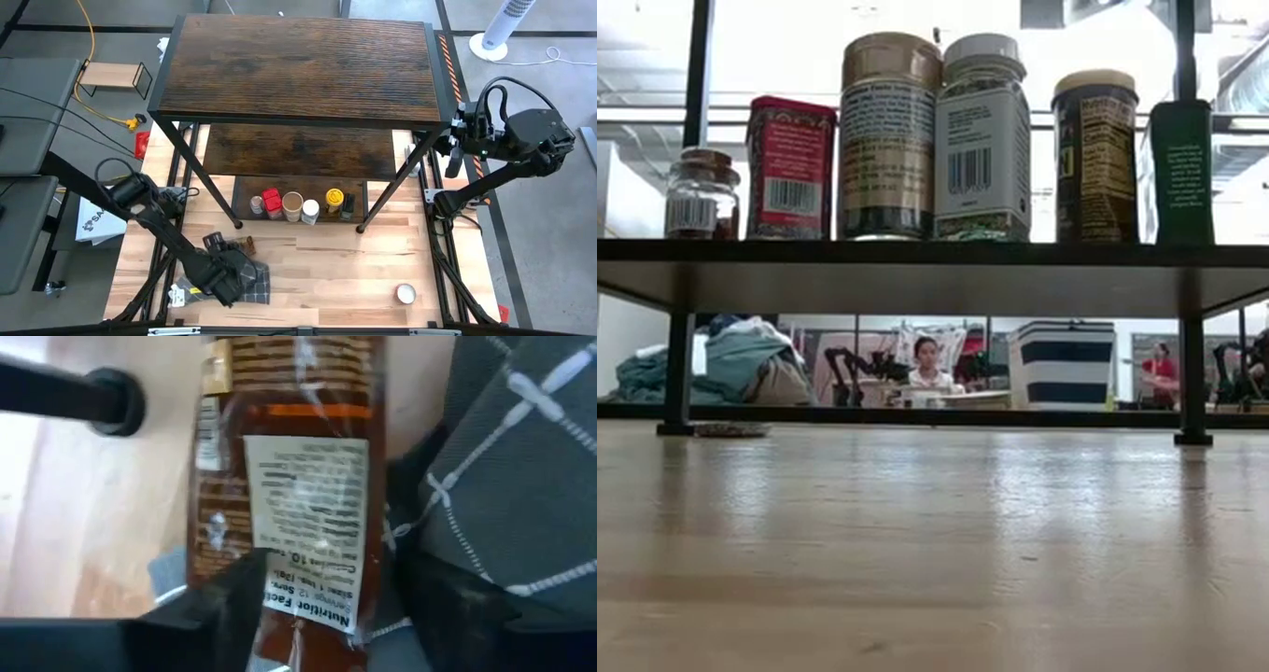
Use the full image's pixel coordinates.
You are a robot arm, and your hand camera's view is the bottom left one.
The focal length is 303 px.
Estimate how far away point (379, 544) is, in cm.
9.5
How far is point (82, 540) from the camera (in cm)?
15.6
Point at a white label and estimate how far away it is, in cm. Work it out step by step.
Pixel: (303, 513)
Endpoints: (299, 616), (306, 437)
Size in pixels = sqrt((306 - 299)**2 + (616 - 437)**2) = 179 px
Real size ~ 6.1 cm
Distance = focal length * real size / size in pixels = 303 * 6.1 / 179 = 10.3 cm
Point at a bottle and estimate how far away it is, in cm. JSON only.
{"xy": [290, 477], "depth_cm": 10.0}
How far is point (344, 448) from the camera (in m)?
0.093
